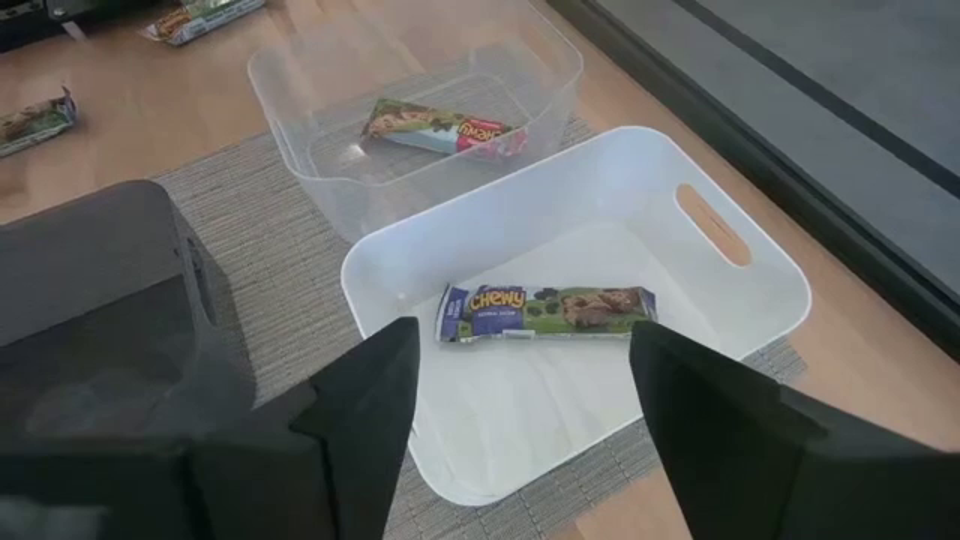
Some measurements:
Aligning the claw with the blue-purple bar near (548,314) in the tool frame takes 1.2 in to the right and 2.7 in down.
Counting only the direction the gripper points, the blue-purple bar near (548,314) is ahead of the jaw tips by 6.4 in.
